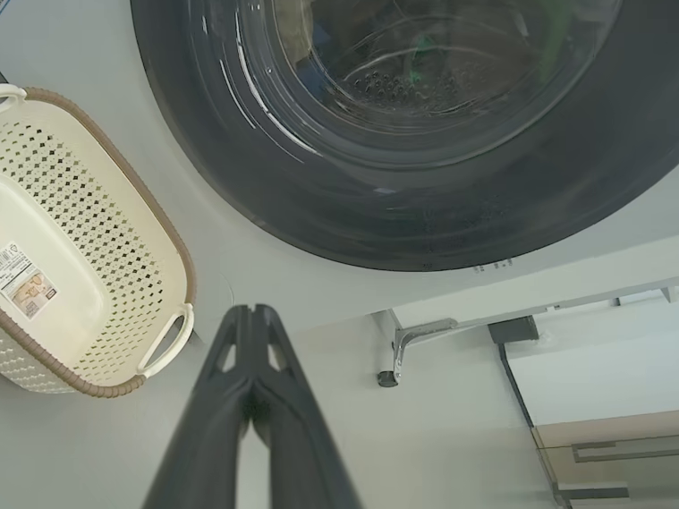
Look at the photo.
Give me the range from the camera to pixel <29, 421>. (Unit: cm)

42.1

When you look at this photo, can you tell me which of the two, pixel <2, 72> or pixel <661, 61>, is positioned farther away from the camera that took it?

pixel <2, 72>

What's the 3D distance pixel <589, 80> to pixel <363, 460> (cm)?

97.9

